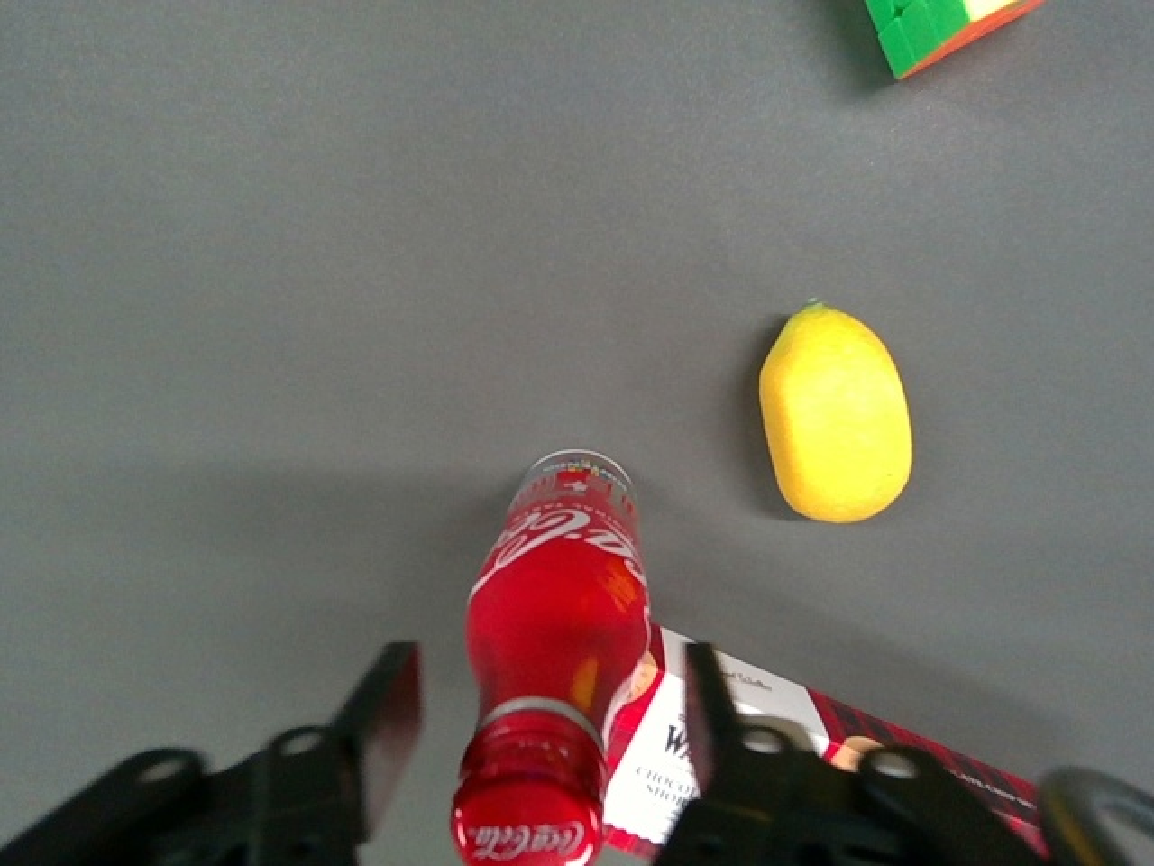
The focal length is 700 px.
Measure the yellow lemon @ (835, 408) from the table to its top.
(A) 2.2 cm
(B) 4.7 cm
B
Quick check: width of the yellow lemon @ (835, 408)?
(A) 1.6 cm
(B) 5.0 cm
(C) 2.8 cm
B
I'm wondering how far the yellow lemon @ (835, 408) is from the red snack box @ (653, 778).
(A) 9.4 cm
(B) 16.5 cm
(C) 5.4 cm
B
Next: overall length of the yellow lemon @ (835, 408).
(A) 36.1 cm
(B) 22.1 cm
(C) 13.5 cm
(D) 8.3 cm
D
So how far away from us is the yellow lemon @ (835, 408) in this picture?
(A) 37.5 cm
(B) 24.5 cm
B
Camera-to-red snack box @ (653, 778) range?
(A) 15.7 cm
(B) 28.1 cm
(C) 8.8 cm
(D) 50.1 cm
B
